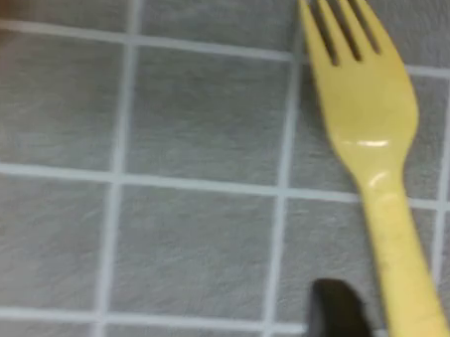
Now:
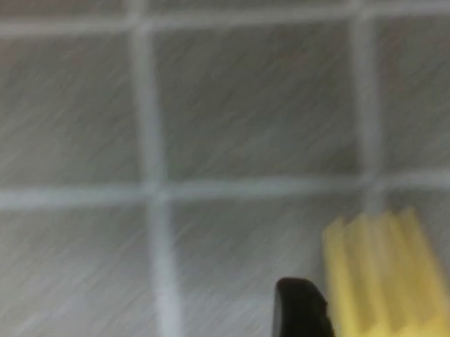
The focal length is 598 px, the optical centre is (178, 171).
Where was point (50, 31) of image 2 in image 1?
out of view
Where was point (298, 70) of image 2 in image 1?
out of view
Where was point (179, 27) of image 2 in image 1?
out of view
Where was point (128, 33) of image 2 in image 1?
out of view
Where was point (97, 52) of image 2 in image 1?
out of view
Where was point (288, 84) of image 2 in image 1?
out of view
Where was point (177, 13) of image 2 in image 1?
out of view
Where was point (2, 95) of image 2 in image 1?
out of view
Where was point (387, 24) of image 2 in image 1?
out of view
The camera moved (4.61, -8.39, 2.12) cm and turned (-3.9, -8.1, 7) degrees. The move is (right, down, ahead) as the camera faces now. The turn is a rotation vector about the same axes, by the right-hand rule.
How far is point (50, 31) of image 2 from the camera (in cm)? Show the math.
Match in image 1: out of view, so can't triangulate
Depth by eye ≈ 15.5 cm
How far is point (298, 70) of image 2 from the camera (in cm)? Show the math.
Match in image 1: out of view, so can't triangulate
Depth by eye ≈ 15.4 cm
